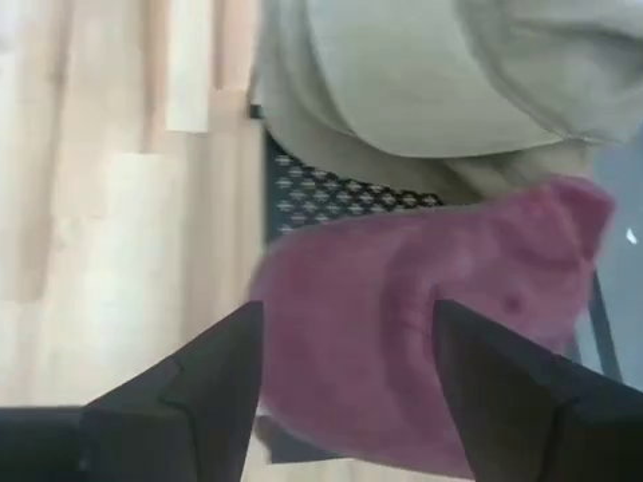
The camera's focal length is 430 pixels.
- Which way to the hat @ x=405, y=85 from the tool tip, left or right?
- right
- Advance the TCP 20 cm along its approach direction: would it remain short of the hat @ x=405, y=85?
- no
